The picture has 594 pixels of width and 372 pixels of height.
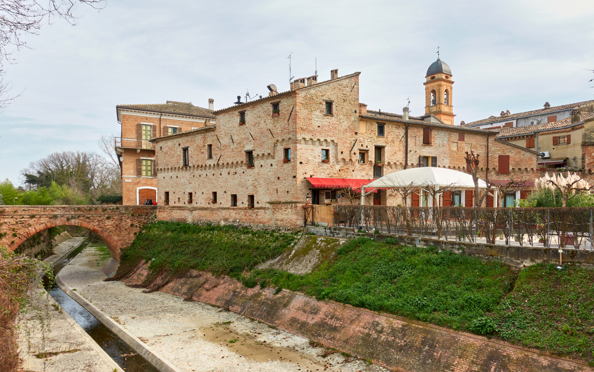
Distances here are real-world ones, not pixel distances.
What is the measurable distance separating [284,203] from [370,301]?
1075cm

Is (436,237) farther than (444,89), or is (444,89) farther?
(444,89)

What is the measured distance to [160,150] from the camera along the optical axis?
116ft

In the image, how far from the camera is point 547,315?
10.6 meters

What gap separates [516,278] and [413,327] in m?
3.70

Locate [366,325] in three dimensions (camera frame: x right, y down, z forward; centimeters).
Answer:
(243, 488, 1343)

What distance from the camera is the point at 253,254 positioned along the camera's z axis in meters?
21.6

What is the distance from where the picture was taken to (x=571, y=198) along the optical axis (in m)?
16.2

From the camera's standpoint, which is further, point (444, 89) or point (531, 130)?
point (444, 89)

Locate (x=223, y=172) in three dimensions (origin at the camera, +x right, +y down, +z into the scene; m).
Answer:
(-5.53, -1.01, 28.86)

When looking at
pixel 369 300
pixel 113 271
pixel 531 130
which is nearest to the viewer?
pixel 369 300

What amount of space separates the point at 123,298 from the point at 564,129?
1421 inches

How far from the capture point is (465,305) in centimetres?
1196

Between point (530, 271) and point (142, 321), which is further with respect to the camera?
point (142, 321)

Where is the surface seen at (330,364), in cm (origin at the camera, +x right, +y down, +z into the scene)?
(112, 597, 1281)

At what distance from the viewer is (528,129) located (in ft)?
118

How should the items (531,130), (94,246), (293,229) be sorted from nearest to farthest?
(293,229), (531,130), (94,246)

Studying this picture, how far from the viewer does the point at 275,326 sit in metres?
16.5

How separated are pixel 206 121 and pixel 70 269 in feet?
56.2

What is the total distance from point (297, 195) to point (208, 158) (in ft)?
34.6

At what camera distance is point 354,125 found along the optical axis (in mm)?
24922

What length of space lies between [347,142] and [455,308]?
14.3 m

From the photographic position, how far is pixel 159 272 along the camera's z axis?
25.7m
